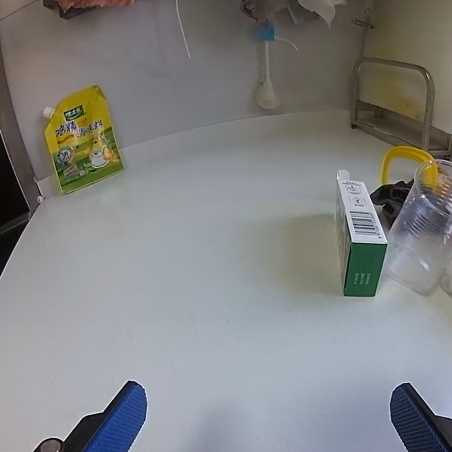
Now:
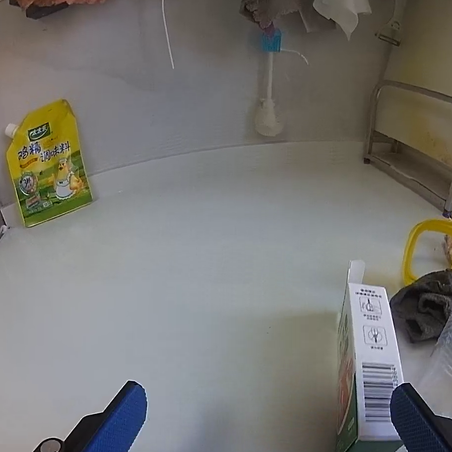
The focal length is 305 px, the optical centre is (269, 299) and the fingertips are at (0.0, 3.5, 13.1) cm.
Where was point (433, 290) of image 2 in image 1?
[400, 185]
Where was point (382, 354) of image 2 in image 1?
[363, 208]
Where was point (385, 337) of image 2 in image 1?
[364, 201]
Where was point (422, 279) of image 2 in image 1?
[393, 183]
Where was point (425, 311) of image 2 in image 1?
[396, 199]
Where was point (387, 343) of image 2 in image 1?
[366, 203]
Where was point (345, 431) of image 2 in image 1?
[344, 265]
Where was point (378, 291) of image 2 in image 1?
[359, 183]
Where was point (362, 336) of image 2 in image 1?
[348, 201]
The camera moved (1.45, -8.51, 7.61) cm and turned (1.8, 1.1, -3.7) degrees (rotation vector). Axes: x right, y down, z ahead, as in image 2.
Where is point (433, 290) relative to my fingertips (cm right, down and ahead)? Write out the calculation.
Match in image 1: (400, 185)
Lens distortion: too large to triangulate
Depth by eye ≈ 19.0 cm
Right of the camera ≈ 11.5 cm
Down from the camera ≈ -0.7 cm
From the fingertips = (right, down, depth) - fingertips = (11.5, -0.7, 19.0) - (0.0, 3.5, 13.1) = (11.5, -4.2, 5.9) cm
Between the fingers? no
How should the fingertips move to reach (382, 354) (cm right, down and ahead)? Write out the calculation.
Match in image 1: (363, 208)
Lens distortion: too large to triangulate
Depth by eye ≈ 14.4 cm
Right of the camera ≈ 5.7 cm
Down from the camera ≈ 2.7 cm
From the fingertips = (right, down, depth) - fingertips = (5.7, 2.7, 14.4) - (0.0, 3.5, 13.1) = (5.7, -0.8, 1.3) cm
Between the fingers? no
